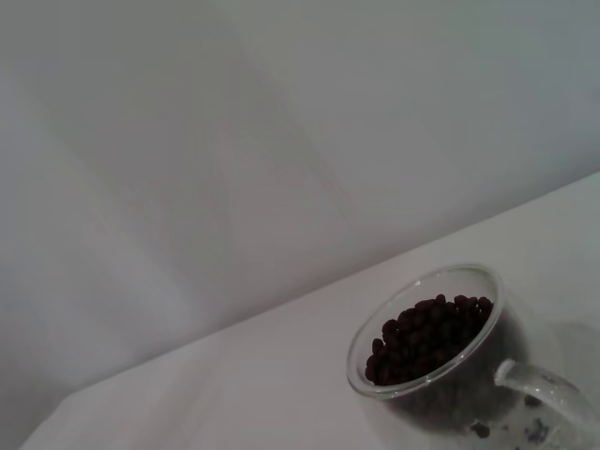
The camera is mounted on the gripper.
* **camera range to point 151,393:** 69.3 centimeters
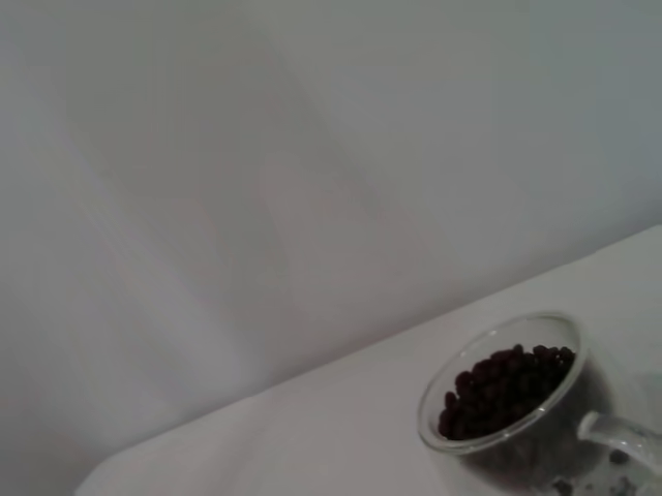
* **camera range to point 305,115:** 53.3 centimeters
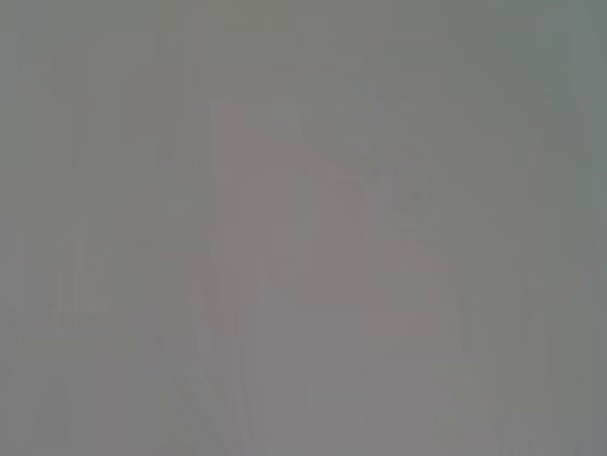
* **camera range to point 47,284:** 43.2 centimeters
